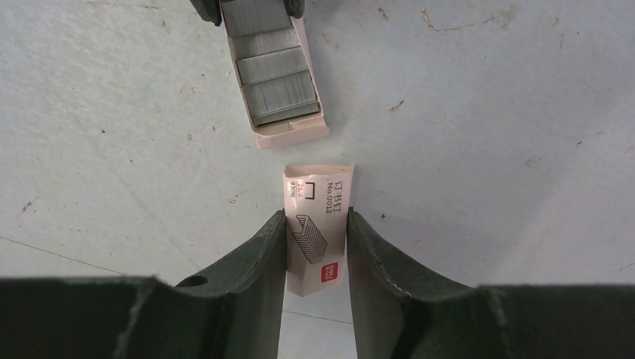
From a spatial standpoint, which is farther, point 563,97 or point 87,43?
point 563,97

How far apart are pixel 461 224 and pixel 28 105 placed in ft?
0.651

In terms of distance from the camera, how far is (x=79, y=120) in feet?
0.416

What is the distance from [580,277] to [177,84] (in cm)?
24.4

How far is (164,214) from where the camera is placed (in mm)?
146

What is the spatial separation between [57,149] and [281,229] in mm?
98

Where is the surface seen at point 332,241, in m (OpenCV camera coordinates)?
(0.005, 0.027, 0.138)

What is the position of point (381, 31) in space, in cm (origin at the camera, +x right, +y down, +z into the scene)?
(2.5, -6.0, 12.9)

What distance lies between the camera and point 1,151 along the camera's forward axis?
12.7 cm

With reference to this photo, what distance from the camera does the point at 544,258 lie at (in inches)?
7.24

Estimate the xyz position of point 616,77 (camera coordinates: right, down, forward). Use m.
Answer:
(0.138, -0.048, 0.149)

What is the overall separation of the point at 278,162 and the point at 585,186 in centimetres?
16.1

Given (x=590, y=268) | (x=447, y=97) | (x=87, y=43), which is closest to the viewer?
(x=87, y=43)

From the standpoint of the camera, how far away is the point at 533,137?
0.155 meters

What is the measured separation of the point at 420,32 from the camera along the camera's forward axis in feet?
0.430

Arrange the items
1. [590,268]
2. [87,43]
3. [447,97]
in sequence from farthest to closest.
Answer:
1. [590,268]
2. [447,97]
3. [87,43]

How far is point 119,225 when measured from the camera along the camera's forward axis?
0.145 m

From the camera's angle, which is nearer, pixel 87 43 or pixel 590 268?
pixel 87 43

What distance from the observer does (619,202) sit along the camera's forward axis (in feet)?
0.576

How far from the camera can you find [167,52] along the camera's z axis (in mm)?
122

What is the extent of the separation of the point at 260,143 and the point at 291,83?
0.026 metres

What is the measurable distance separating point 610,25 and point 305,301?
0.628 feet
